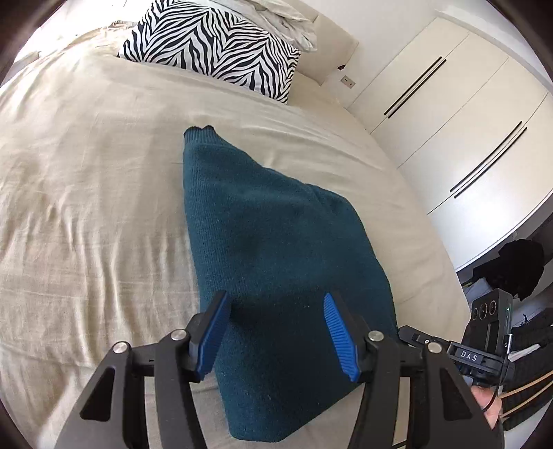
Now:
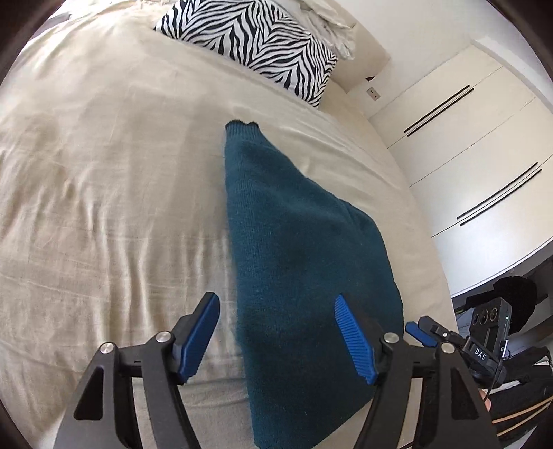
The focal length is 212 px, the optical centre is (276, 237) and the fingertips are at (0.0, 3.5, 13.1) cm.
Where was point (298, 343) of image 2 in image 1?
[269, 331]
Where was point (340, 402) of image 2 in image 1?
[318, 389]
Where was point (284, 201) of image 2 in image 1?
[236, 192]
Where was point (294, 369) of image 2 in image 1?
[266, 357]
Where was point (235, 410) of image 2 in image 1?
[207, 398]
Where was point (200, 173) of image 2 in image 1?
[162, 180]
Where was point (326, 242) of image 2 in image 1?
[285, 224]
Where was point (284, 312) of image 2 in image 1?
[244, 297]
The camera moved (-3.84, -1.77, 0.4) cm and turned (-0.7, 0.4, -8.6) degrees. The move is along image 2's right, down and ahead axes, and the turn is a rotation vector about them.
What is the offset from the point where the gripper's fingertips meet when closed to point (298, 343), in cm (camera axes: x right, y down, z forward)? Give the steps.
Match in image 1: (269, 331)
Lens distortion: too large to triangulate
Depth: about 13.9 cm
Right of the camera: about 1.6 cm
Down from the camera: about 7.7 cm
From the fingertips = (right, down, depth) - fingertips = (1.6, 7.7, 13.9) - (0.0, 3.5, 13.1) = (1.6, 4.2, 0.8) cm
Is that point where the fingertips would close? no
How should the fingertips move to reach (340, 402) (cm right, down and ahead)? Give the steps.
Match in image 1: (318, 389)
Lens distortion: too large to triangulate
Depth: about 13.5 cm
Right of the camera: about 5.6 cm
Down from the camera: about 14.3 cm
From the fingertips = (right, down, depth) - fingertips = (5.6, 14.3, 13.5) - (0.0, 3.5, 13.1) = (5.6, 10.8, 0.4) cm
Is that point where the fingertips would close? no
